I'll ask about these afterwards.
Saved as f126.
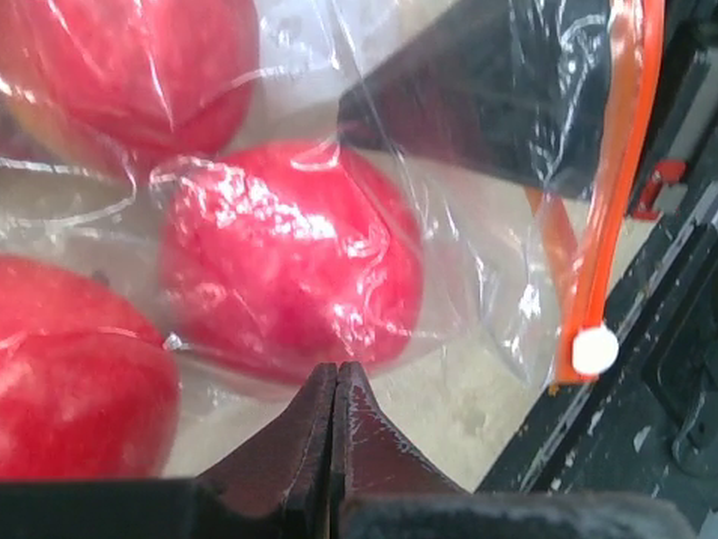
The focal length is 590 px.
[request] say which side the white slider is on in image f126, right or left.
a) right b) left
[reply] a
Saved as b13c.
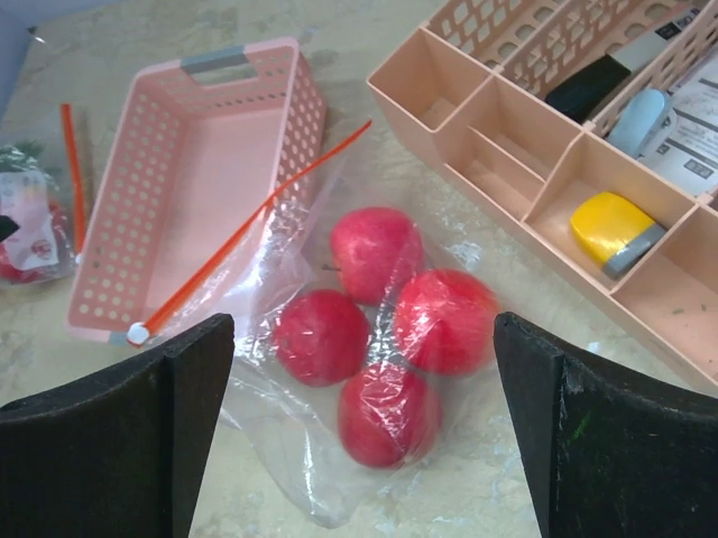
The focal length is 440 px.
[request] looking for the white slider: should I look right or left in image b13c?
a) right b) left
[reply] b
